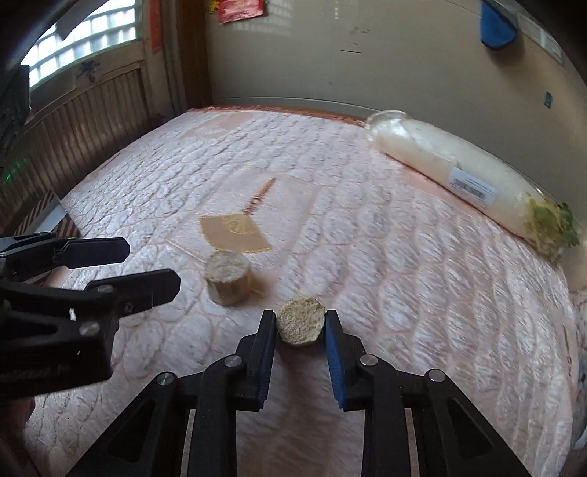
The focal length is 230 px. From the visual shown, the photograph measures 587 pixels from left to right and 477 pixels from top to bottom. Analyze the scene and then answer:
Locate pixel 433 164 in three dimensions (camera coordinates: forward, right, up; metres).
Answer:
(0.207, 0.159, 0.110)

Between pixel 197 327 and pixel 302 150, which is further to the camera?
pixel 302 150

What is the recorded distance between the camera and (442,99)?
1.195 ft

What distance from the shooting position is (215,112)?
0.418 m

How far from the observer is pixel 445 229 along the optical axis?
18.2cm

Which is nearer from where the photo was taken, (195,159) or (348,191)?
(348,191)

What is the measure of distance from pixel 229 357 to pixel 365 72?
64.0cm

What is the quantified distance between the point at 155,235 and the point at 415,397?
21.8 centimetres

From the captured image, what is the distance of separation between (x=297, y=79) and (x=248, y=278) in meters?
0.625

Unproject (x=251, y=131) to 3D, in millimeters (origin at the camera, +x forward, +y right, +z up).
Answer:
(318, -69, 207)

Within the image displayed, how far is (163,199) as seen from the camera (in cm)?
21.1

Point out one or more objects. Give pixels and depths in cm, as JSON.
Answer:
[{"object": "long plastic-wrapped white vegetable", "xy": [459, 176], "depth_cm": 18.9}]

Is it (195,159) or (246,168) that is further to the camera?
(195,159)

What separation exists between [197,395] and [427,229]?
0.692 ft

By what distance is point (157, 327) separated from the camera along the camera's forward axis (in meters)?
0.126

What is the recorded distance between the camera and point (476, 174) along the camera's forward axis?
0.172m

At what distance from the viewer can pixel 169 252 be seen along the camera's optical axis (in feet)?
0.544

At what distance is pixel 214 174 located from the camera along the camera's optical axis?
237 millimetres
